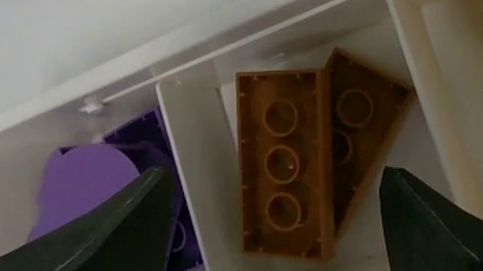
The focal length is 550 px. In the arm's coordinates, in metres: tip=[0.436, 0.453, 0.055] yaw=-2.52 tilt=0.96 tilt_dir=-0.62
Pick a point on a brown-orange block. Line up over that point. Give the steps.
Brown-orange block: at (283, 105)
Spot straight below the gripper: (321, 167)
Offset right in the image ~ -0.013 m
Offset up in the image ~ 0.021 m
Image right, in the arm's axes = (cos(yaw), sin(yaw)) = (cos(-2.52), sin(-2.52)) = (-0.813, -0.582)
Image up, in the arm's axes = (-sin(yaw), cos(yaw)) = (0.582, -0.813)
Move = offset right * image right + offset up * image up = -0.013 * (-0.813, -0.582) + 0.021 * (0.582, -0.813) = (0.023, -0.010) m
Target = tip + move = (0.436, 0.453) + (0.023, -0.010) = (0.459, 0.443) m
Length of the move = sqrt(0.023**2 + (-0.010)**2) = 0.025 m
Lined up to begin with (within 0.02 m)? 0.025 >= 0.02, so no
